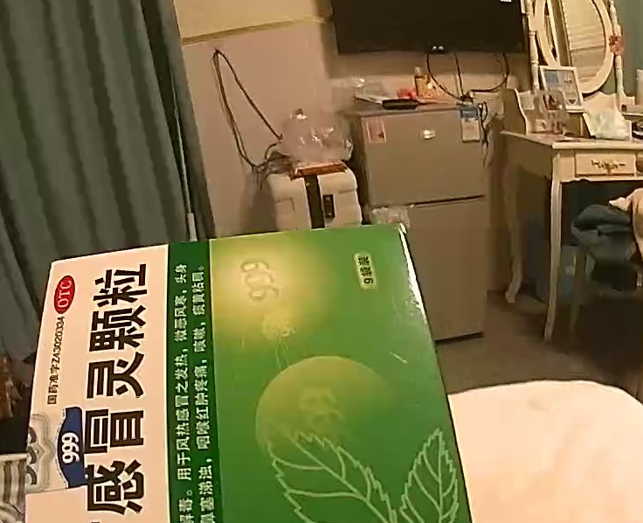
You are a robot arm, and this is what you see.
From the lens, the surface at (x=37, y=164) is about 6.1 feet away.
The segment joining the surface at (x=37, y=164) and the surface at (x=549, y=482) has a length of 6.6 feet.
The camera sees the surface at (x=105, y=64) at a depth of 5.8 feet.
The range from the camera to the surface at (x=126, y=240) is 6.6 feet.
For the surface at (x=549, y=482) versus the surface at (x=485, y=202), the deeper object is the surface at (x=485, y=202).
